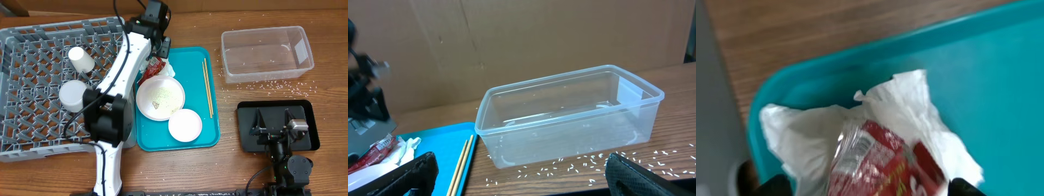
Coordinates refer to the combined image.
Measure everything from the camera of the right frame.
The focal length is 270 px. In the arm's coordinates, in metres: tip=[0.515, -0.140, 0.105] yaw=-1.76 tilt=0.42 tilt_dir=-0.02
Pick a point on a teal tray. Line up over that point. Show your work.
Teal tray: pixel (1036, 109)
Going straight down, the gripper lands at: (875, 147)
Error right in the image ~ 0.112 m
Error up in the image ~ 0.019 m
Image right, in the arm's axes = (cos(yaw), sin(yaw)) = (cos(-1.76), sin(-1.76)) = (-0.188, -0.982)
Image up, in the arm's axes = (-sin(yaw), cos(yaw)) = (0.982, -0.188)
Move = error right * image right + error up * image up = 0.112 * (-0.188, -0.982) + 0.019 * (0.982, -0.188) = (-0.002, -0.114) m
Goal = tip + move = (0.515, -0.140) + (-0.002, -0.114) = (0.513, -0.254) m
Length of the move = sqrt((-0.002)**2 + (-0.114)**2) = 0.114 m
Lined up before the move (within 0.02 m)? 0.114 >= 0.02, so no
